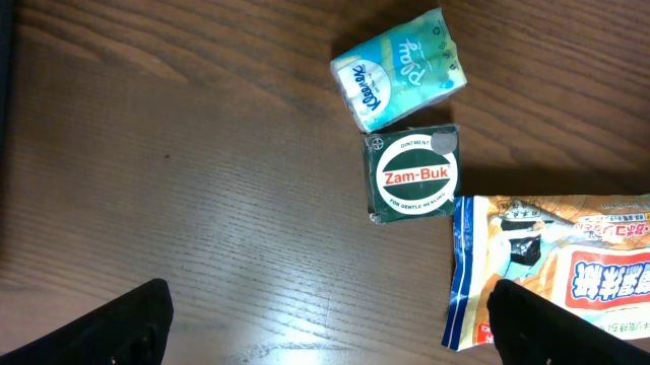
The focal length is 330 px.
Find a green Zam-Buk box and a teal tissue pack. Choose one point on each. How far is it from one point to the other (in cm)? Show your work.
Green Zam-Buk box: at (409, 156), depth ≈ 22.2 cm
Teal tissue pack: at (398, 72), depth ≈ 20.2 cm
Gap in the image plane ≈ 5.2 cm
Depth gap = 22.2 - 20.2 = 2.0 cm
Straight-line distance = √(gap in the image plane² + depth gap²) = √(5.2² + 2.0²) = 5.6 cm
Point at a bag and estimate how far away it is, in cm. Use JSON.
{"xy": [563, 243], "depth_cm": 24.8}
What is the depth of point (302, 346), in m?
0.274
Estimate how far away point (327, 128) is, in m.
0.239
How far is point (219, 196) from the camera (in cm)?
24.6
